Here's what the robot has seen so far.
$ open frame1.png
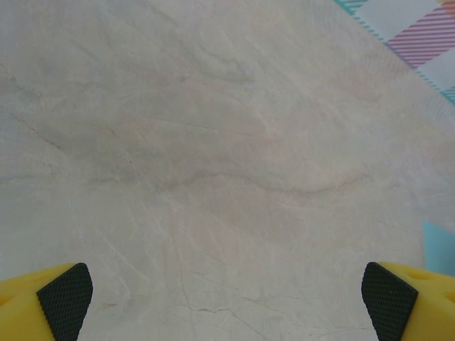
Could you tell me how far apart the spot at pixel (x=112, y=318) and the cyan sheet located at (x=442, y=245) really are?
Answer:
roughly 45.1 cm
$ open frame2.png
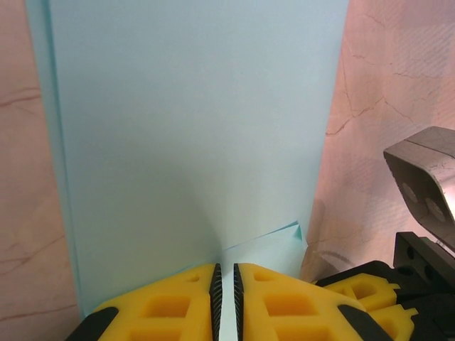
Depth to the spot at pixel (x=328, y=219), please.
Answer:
roughly 14.5 cm
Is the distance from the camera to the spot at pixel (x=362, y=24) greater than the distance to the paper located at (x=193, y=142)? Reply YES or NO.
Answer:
YES
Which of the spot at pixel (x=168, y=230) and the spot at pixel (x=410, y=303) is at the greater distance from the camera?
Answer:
the spot at pixel (x=410, y=303)
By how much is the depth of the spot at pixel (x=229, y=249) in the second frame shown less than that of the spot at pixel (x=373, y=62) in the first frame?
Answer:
34.9 cm
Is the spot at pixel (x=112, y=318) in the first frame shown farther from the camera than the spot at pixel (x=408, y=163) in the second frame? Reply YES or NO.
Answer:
YES
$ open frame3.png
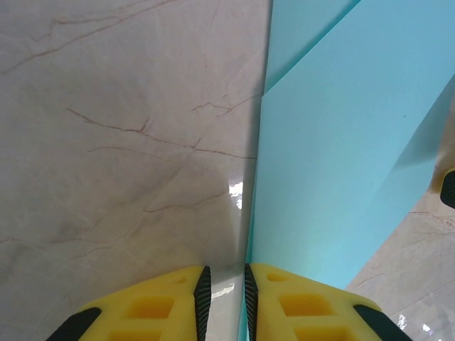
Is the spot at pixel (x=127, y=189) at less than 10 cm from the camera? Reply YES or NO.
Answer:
YES
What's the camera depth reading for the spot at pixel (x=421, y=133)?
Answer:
roughly 11.6 cm
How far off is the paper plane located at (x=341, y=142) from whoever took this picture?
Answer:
roughly 9.7 cm
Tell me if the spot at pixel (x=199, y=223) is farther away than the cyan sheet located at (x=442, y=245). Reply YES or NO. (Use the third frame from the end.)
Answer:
NO
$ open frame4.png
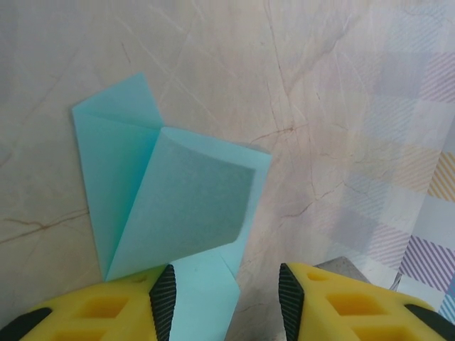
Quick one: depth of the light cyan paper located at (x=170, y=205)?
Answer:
roughly 8.3 cm
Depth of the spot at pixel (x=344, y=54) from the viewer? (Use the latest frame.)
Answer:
roughly 13.5 cm
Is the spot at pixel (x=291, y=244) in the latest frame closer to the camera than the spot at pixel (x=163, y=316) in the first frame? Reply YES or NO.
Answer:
YES
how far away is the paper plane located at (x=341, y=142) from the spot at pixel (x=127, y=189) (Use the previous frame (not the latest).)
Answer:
roughly 7.2 cm
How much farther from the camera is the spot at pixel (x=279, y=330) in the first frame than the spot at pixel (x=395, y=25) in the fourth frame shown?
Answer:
8.1 cm
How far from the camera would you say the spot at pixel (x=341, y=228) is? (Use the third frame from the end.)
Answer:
roughly 16.1 cm
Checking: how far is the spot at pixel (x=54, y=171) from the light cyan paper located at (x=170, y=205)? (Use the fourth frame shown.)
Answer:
roughly 3.2 cm
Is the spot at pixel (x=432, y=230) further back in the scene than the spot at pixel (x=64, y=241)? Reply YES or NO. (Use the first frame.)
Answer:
YES
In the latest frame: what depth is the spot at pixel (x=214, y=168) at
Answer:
roughly 9.0 cm
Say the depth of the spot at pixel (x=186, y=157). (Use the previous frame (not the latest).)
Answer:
roughly 7.6 cm
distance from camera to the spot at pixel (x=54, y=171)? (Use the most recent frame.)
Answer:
roughly 6.0 cm
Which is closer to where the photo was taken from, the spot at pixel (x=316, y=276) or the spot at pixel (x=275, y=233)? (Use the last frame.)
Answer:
the spot at pixel (x=316, y=276)
